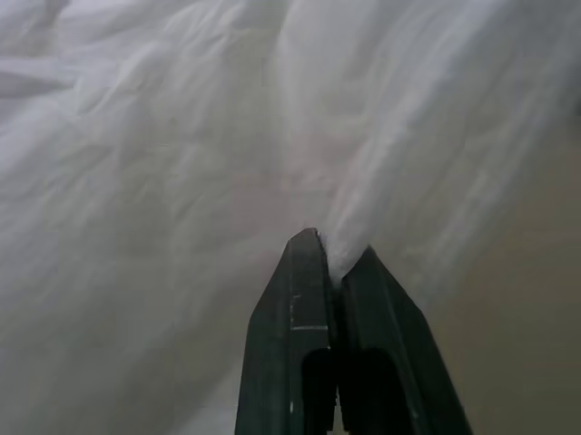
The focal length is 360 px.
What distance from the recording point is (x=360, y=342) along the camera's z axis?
6.1 centimetres

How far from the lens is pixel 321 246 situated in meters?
0.077

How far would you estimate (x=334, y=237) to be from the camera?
0.078 m

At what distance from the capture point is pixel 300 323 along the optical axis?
0.063 m

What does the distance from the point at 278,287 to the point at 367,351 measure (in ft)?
0.065

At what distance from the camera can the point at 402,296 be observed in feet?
0.232

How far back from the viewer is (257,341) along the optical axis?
0.062m

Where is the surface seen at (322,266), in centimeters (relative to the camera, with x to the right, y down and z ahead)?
(0.6, 1.0, 7.2)

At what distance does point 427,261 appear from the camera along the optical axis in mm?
102

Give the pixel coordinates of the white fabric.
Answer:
[181,163]

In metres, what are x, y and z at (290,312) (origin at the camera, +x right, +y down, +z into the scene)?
(0.000, 0.017, 0.064)

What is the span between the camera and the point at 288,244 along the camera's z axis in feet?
0.253
